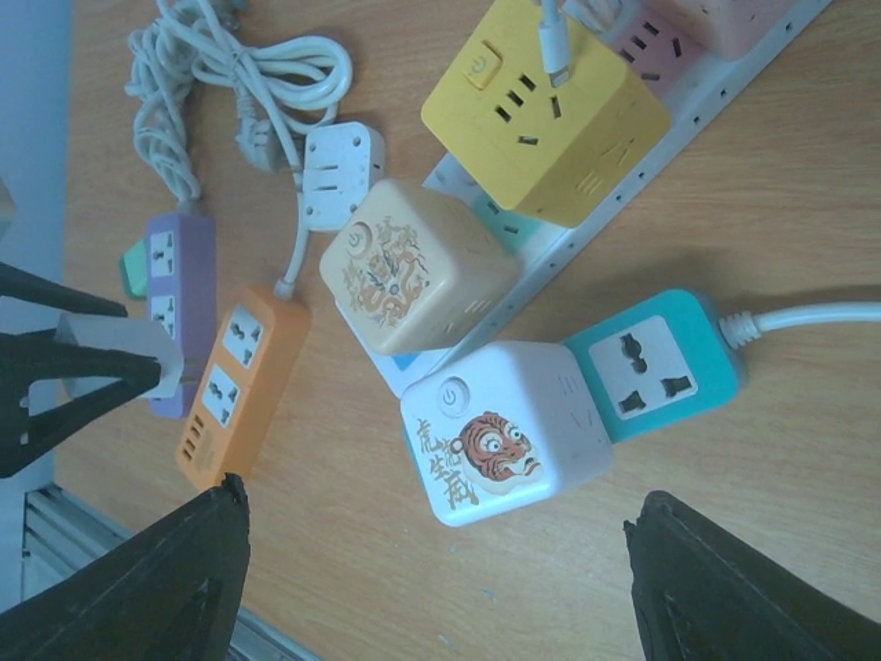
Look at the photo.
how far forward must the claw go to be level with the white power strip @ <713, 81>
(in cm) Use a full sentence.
The approach depth from the fingertips to the white power strip @ <713, 81> is about 15.2 cm.
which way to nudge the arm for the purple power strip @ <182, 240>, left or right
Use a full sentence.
Relative to the end effector, the purple power strip @ <182, 240> falls on the left.
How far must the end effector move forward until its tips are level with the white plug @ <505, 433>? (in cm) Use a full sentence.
To be level with the white plug @ <505, 433>, the gripper must still advance 8.0 cm.
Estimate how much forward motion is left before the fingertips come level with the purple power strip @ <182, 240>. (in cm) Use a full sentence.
Along where the gripper points, the separation between its tips and the purple power strip @ <182, 240> is 32.4 cm.
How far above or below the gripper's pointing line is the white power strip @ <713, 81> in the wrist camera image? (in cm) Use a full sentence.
From the hand camera's perspective, the white power strip @ <713, 81> is offset from the gripper centerline by 6.7 cm up.
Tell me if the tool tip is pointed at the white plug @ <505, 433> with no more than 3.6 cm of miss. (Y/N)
N
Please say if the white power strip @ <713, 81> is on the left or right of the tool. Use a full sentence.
From the hand's current position, the white power strip @ <713, 81> is to the right.
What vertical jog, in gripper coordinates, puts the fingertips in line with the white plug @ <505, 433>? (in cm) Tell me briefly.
Move 4.1 cm down.
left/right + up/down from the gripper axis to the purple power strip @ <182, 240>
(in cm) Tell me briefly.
Go 19.7 cm left and 4.7 cm down.
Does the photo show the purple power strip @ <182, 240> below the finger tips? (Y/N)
N.
